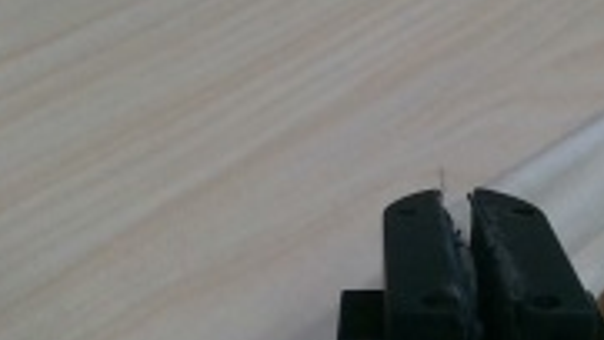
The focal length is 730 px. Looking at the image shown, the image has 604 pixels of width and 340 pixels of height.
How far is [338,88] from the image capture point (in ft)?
0.695

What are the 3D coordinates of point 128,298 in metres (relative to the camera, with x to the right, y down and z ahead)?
(-0.041, 0.031, 0.178)

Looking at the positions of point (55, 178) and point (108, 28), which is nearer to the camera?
point (55, 178)

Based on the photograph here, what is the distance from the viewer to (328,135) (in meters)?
0.202

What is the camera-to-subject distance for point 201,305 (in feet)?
0.573

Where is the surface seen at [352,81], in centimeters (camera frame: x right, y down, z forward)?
(1.5, -2.6, 21.3)

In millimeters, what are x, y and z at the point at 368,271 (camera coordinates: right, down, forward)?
(17, 25, 174)

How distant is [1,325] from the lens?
0.178m

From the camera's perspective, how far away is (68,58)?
9.13 inches

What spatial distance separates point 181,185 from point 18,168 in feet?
0.152

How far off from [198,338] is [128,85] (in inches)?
3.42

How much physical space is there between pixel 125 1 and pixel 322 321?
0.134m

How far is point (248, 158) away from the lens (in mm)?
200

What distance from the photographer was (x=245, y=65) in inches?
8.75

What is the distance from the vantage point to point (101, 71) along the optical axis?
0.745ft

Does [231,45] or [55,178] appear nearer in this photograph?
[55,178]

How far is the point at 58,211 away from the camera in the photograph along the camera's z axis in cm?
19.7

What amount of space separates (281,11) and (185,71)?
0.037 metres

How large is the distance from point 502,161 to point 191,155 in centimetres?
8.4

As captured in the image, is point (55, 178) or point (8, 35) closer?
point (55, 178)
